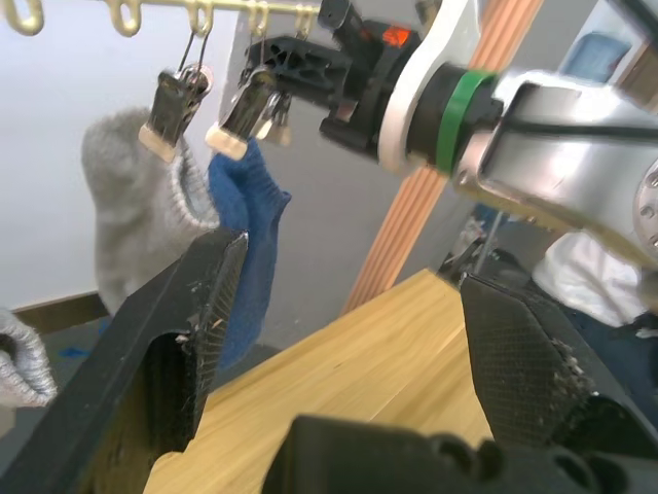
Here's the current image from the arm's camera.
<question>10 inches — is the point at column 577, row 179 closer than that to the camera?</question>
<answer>yes</answer>
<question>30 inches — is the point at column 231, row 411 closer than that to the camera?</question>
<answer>yes</answer>
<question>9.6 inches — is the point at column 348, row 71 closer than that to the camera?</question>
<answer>yes</answer>
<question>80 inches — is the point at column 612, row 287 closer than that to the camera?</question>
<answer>yes</answer>
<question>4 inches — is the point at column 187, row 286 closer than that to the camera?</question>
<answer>yes</answer>
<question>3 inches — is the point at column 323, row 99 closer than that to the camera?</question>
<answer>no</answer>
